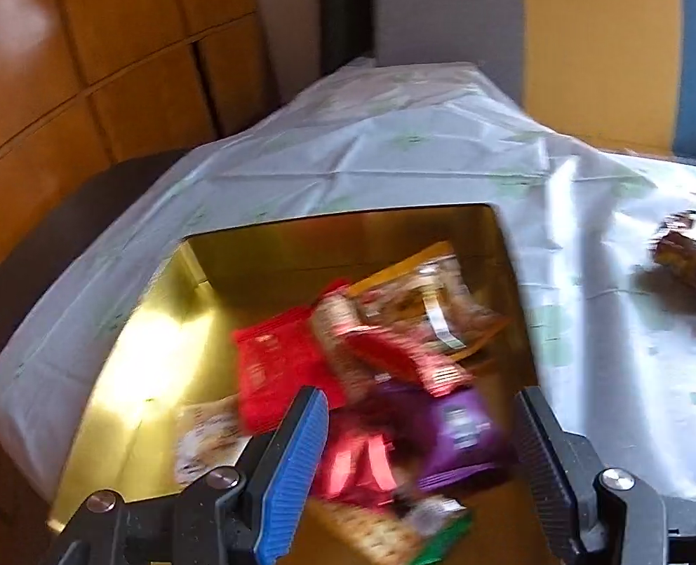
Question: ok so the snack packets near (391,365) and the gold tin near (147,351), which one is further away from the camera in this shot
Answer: the gold tin

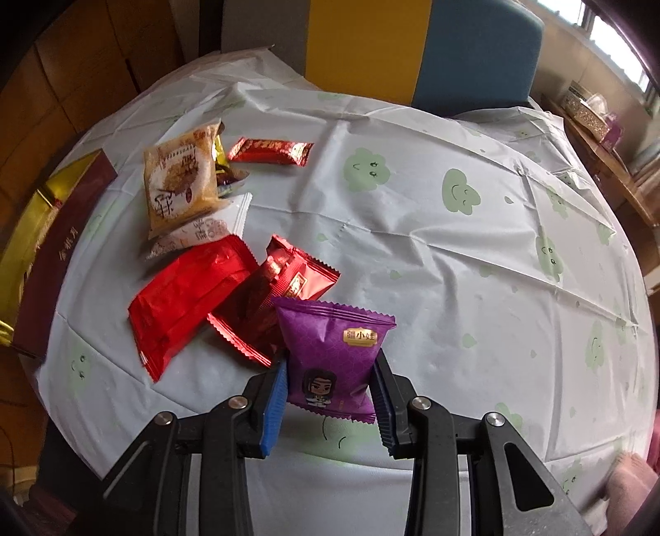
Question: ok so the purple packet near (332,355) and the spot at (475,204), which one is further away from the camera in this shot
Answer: the spot at (475,204)

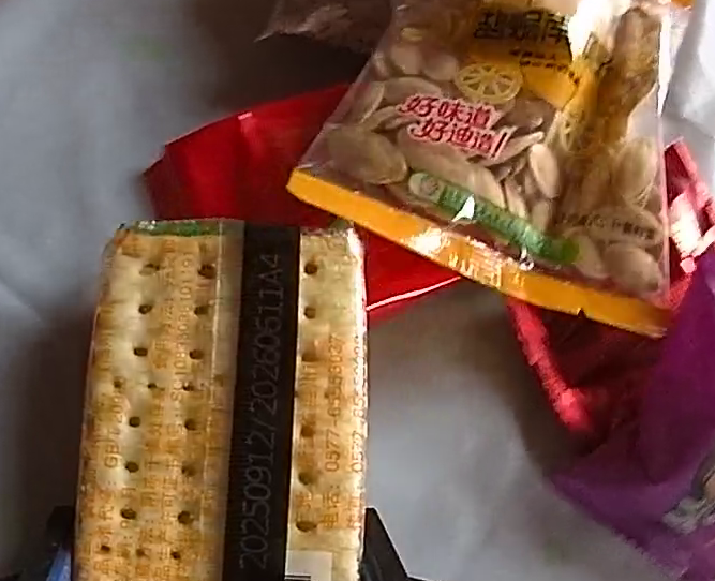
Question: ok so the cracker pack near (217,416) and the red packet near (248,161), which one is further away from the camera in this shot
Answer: the red packet

